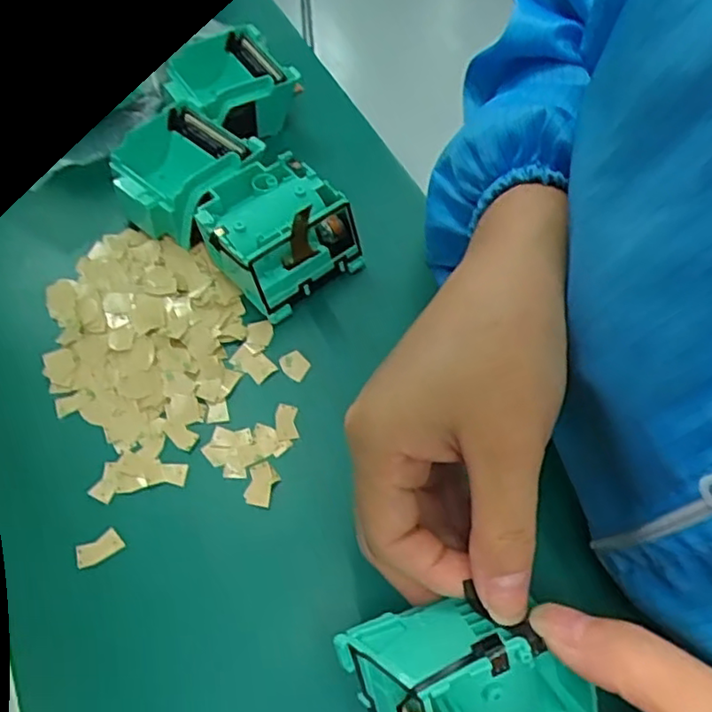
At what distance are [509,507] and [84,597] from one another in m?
0.196

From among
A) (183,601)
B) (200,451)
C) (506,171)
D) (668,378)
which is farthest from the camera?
(200,451)

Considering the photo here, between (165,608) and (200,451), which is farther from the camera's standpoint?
(200,451)

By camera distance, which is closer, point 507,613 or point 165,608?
point 507,613

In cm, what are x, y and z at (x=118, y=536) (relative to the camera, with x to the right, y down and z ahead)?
(-11.1, 8.4, 30.6)

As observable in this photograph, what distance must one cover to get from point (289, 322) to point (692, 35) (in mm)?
237

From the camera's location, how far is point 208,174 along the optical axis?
0.375 meters

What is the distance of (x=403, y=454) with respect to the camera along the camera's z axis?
0.722 ft

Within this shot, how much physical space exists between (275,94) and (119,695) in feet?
1.144

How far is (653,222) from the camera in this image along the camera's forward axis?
0.674ft

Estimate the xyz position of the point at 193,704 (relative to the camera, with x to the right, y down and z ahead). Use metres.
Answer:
(-0.070, 0.151, 0.285)

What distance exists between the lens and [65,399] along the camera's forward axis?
1.122 ft

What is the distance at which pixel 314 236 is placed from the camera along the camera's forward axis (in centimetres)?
37.3

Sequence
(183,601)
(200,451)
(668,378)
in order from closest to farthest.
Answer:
(668,378) → (183,601) → (200,451)

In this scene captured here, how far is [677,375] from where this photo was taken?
0.652 feet

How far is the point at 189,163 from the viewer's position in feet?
1.337

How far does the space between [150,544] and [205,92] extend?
1.003 feet

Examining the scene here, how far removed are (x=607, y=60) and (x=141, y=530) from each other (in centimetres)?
27.5

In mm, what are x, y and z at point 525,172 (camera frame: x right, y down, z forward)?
(69, -74, 266)

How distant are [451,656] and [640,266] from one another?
139 mm

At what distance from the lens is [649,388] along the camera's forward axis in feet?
0.678

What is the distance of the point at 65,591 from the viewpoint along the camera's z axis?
0.292 metres

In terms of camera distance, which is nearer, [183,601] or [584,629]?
[584,629]
